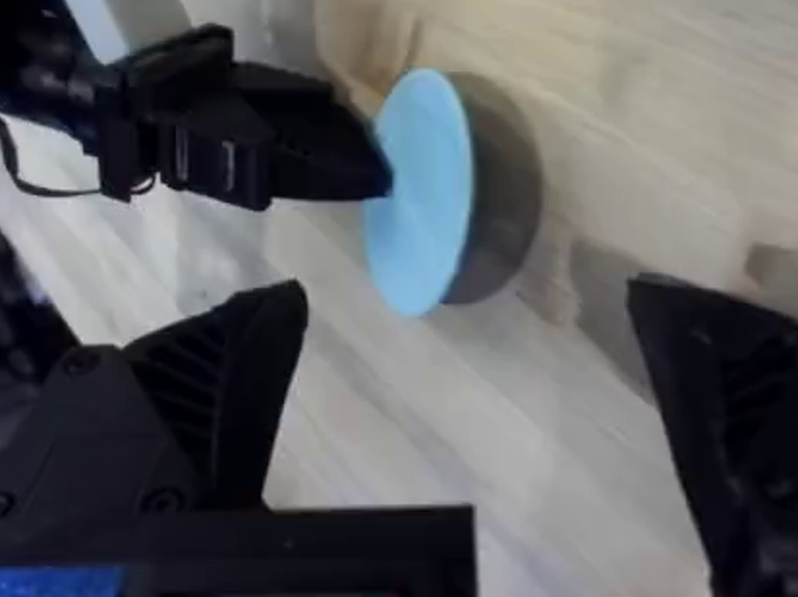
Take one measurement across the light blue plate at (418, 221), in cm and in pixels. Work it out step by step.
Physical size ~ 11.1 cm
Edges: (405, 313), (436, 71)
Apparent size = sqrt((436 - 405)**2 + (313 - 71)**2) = 244 px
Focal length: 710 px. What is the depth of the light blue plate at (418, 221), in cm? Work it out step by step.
Depth = focal length * physical size / apparent size = 710 * 11.1 / 244 = 32.3 cm
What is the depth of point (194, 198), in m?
0.495
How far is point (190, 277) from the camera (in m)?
0.509
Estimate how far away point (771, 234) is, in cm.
25.4
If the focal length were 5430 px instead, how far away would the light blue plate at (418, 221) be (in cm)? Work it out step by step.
Depth = focal length * physical size / apparent size = 5430 * 11.1 / 244 = 247.0 cm
